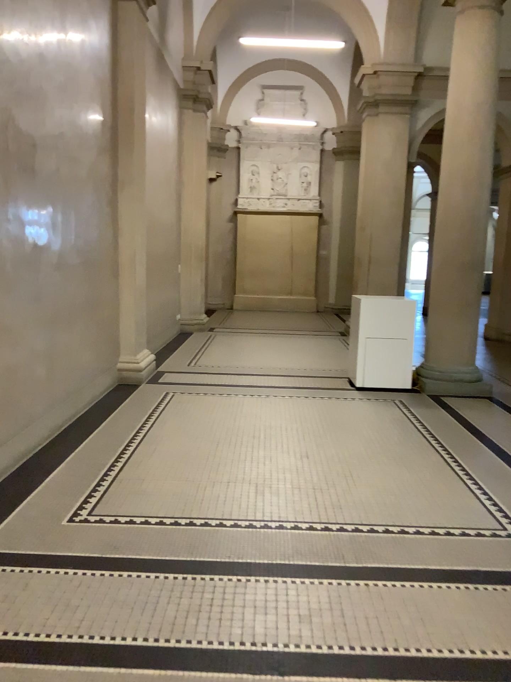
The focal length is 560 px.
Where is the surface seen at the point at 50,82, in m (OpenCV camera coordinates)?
(-1.46, -1.81, 3.97)

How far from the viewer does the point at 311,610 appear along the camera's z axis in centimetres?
227

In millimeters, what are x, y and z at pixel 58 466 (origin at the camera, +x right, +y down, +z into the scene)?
(-1303, 836, 3699)

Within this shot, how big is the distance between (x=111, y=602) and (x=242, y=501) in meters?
1.10

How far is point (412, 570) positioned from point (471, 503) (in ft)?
2.99

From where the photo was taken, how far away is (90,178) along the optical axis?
4.90 meters

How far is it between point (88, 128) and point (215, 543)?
3.61 meters

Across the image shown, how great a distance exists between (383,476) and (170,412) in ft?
6.70

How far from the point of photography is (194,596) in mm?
2322

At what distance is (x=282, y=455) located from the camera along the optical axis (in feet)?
13.1

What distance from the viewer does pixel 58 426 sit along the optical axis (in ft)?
14.6

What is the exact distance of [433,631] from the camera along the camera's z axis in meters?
2.16

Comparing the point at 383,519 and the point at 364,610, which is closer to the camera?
the point at 364,610

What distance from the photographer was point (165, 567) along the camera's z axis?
253 cm

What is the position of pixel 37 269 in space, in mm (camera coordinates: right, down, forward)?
(-1520, -484, 3895)

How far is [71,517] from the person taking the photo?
3.00 meters

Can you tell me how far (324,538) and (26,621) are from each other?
1.40 meters

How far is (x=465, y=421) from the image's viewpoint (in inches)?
195

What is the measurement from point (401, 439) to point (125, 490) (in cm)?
222
